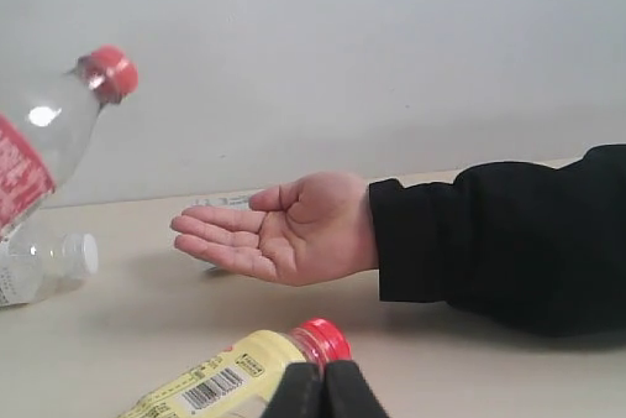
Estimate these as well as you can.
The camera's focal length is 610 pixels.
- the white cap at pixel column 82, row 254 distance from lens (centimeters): 53.0
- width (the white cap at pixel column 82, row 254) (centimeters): 3.0
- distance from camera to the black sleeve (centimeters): 35.5
